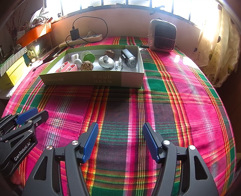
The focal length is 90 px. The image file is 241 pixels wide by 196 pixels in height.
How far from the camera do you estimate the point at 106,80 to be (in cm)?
16.2

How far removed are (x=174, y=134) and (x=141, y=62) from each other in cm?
14.3

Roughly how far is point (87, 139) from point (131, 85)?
0.399 ft

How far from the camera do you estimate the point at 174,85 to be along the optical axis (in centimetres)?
17.9

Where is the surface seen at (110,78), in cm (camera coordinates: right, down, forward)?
(-1.6, -4.0, 15.7)

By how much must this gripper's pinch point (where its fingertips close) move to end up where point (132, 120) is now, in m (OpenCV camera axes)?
(0.017, -0.008, 0.002)

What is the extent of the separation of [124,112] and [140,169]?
0.086m

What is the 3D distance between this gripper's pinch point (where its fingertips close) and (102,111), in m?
0.037

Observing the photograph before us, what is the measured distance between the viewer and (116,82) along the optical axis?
165 mm

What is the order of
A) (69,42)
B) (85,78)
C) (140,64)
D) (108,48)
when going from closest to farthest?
(85,78), (140,64), (108,48), (69,42)

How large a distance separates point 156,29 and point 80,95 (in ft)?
1.049

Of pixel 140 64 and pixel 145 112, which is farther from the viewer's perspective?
pixel 140 64

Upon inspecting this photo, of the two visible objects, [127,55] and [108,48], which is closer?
[127,55]

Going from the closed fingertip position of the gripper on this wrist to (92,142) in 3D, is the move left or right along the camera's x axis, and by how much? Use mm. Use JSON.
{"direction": "left", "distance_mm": 30}

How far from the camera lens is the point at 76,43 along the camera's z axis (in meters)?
0.389

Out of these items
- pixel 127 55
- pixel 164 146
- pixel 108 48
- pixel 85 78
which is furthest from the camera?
pixel 108 48

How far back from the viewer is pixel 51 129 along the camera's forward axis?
0.118 metres

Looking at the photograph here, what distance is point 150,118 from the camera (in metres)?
0.133

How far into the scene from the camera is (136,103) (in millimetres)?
150

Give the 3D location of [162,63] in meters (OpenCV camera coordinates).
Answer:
(0.127, -0.111, 0.240)

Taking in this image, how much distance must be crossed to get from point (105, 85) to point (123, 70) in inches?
2.58

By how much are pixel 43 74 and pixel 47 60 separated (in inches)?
8.79

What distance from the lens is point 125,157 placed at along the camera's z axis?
0.324 feet

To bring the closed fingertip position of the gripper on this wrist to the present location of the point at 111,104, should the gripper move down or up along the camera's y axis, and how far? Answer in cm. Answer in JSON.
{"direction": "up", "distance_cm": 3.1}

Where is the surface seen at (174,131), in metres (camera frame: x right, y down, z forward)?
(0.082, 0.046, 0.117)

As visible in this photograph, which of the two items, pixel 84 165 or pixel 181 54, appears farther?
pixel 181 54

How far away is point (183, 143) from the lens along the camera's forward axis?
10.3 cm
